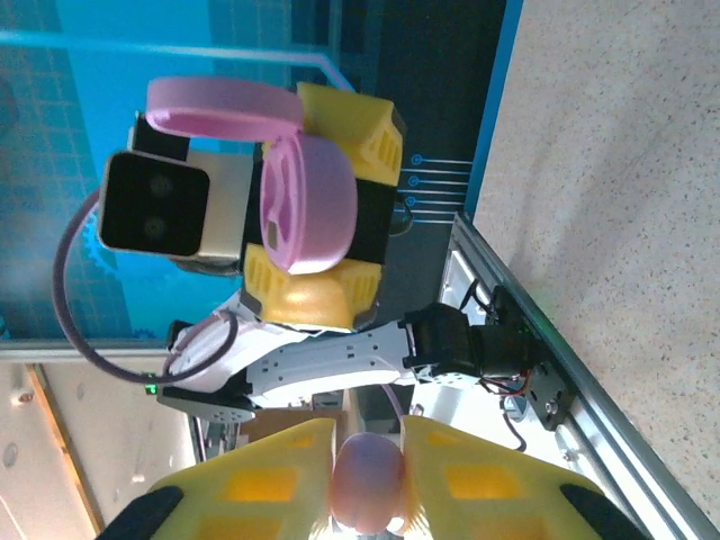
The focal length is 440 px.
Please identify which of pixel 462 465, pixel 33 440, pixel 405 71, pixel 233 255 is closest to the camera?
pixel 462 465

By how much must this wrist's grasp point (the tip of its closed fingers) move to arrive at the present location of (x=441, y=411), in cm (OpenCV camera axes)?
(15.4, 23.2, 76.3)

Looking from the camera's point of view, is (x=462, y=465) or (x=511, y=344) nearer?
(x=462, y=465)

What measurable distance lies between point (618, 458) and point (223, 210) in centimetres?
38.9

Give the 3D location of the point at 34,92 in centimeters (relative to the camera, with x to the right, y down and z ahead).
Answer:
(-46.2, -25.6, 61.5)

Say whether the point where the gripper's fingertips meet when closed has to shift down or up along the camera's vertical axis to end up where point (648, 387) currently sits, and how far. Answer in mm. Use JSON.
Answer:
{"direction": "down", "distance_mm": 56}

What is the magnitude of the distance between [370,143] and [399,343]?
365mm

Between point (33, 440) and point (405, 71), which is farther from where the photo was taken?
point (33, 440)

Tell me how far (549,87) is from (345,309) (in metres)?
0.467

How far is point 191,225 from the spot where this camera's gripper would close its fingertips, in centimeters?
13.9

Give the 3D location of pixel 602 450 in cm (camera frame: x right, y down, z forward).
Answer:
(22.2, 16.3, 40.3)

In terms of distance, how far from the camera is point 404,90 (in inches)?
26.60

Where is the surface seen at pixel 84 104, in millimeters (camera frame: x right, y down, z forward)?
(-400, -246, 630)

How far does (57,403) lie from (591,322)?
1.769 m

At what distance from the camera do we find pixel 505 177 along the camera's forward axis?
60.4 centimetres

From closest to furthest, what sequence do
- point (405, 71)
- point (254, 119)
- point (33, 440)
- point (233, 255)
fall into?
point (254, 119) < point (233, 255) < point (405, 71) < point (33, 440)

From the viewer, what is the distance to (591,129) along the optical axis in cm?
42.4

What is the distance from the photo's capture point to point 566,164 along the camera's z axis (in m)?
0.465

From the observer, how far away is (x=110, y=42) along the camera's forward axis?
0.595 meters

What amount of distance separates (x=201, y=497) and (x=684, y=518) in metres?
0.387

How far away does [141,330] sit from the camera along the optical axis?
0.843m

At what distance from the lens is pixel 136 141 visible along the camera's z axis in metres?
0.189

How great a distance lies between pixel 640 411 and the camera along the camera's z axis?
14.05 inches

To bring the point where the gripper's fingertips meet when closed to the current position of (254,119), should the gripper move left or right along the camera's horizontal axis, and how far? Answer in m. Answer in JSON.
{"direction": "left", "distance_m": 0.027}

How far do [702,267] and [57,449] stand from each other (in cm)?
188.9

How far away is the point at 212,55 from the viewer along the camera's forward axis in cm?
62.0

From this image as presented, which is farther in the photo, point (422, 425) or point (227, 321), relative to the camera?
point (227, 321)
